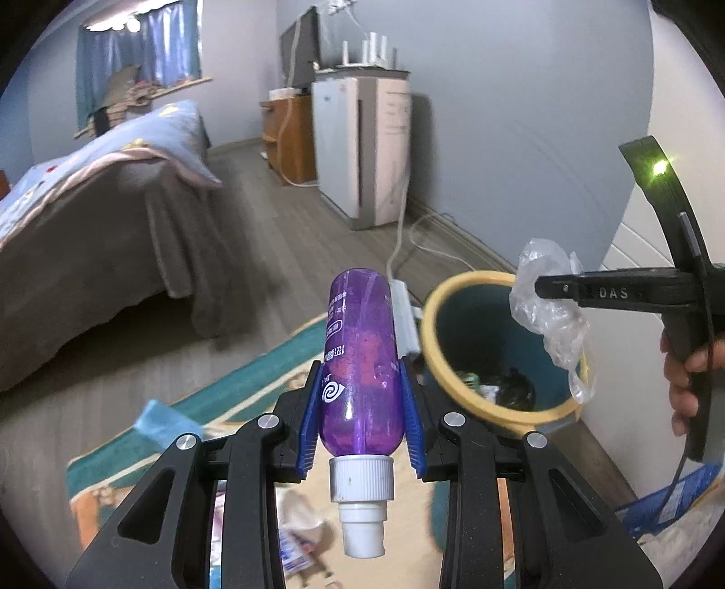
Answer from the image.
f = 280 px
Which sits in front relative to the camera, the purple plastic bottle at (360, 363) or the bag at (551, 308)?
the purple plastic bottle
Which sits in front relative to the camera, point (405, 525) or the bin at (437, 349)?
point (405, 525)
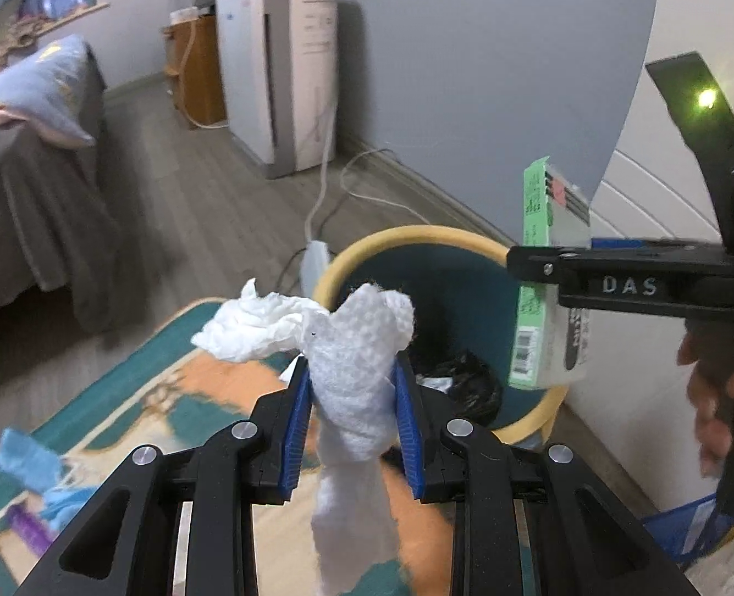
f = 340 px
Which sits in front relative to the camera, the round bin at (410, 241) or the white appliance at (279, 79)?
the round bin
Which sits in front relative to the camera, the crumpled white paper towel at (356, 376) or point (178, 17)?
the crumpled white paper towel at (356, 376)
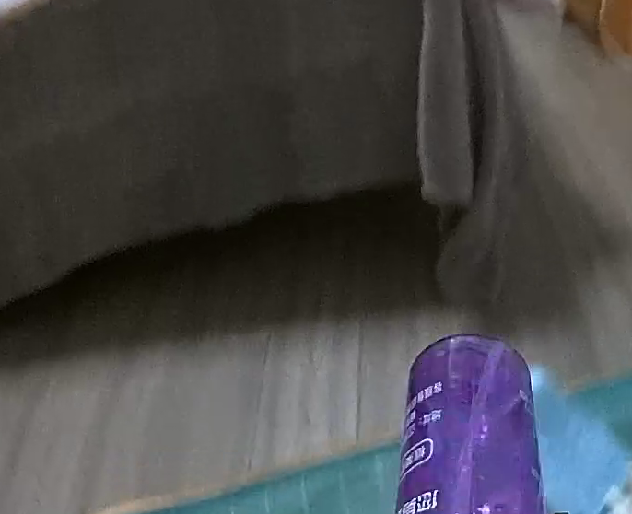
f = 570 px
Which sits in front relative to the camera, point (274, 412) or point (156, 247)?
point (274, 412)
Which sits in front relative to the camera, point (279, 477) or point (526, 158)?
point (279, 477)
